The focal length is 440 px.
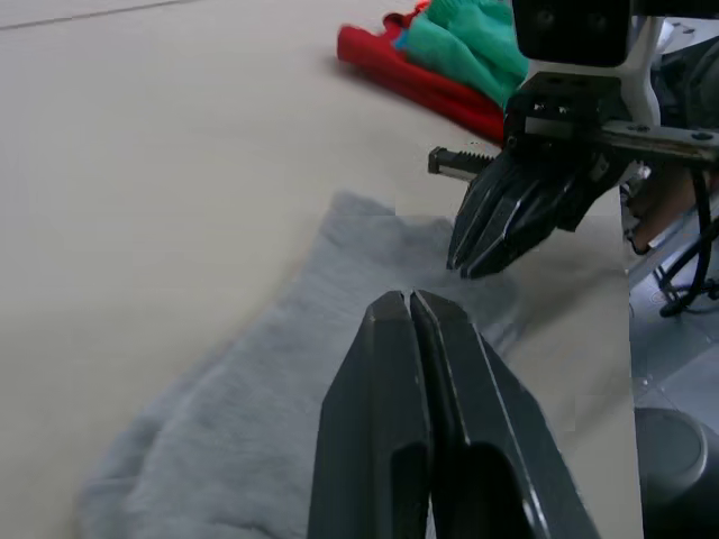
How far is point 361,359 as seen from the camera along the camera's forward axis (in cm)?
7.2

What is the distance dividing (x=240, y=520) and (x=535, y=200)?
0.14m

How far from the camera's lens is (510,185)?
17.0cm

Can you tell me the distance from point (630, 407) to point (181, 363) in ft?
0.61

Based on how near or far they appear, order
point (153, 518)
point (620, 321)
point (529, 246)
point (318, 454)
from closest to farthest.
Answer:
point (318, 454), point (153, 518), point (529, 246), point (620, 321)

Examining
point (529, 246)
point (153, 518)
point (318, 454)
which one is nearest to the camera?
point (318, 454)

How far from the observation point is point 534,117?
0.18 metres

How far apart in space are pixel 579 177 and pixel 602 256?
0.12 m

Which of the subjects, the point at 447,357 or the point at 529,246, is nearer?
the point at 447,357

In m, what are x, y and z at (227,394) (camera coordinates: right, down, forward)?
(-0.038, 0.038, 0.131)

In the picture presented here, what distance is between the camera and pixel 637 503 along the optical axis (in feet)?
0.52

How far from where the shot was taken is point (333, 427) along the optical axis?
6.5cm

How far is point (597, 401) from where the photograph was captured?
0.610 ft

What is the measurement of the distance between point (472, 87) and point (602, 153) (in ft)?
0.62

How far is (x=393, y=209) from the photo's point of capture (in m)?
0.23

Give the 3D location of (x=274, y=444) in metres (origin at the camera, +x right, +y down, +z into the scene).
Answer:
(-0.023, 0.049, 0.124)

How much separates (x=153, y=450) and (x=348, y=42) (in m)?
0.31

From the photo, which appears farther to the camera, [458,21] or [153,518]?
[458,21]

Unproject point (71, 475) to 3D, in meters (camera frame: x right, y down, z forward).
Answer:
(-0.072, 0.053, 0.111)

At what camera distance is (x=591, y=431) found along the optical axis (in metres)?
0.17

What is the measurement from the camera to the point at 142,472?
112 mm

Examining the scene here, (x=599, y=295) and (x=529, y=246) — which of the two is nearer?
(x=529, y=246)

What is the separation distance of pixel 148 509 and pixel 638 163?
219 mm
